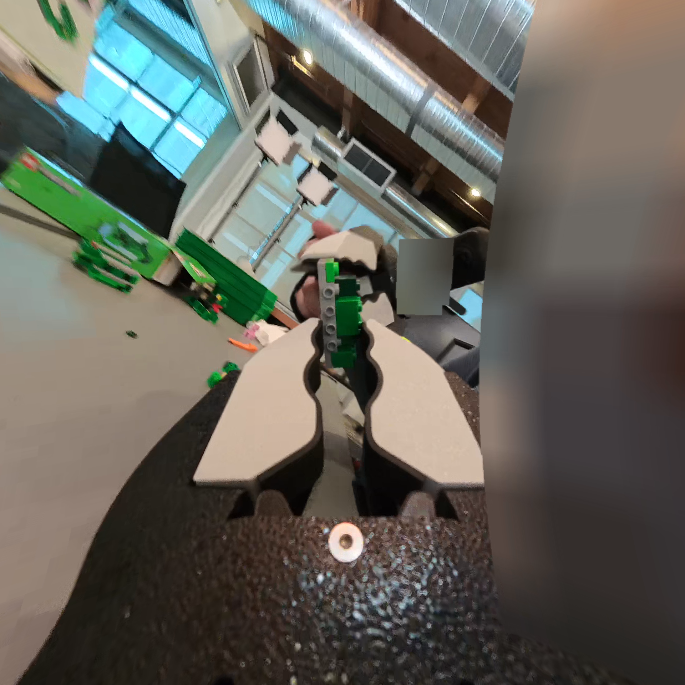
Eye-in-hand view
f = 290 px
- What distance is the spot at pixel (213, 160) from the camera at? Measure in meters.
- about 4.049 meters
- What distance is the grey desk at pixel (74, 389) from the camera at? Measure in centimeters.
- about 18.2 centimeters
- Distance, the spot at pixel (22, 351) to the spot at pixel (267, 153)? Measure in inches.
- about 88.4 inches
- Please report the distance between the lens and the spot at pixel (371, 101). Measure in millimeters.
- about 2595 millimeters
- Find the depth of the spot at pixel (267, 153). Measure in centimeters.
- about 198.3 centimeters
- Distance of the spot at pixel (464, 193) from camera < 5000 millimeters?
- yes
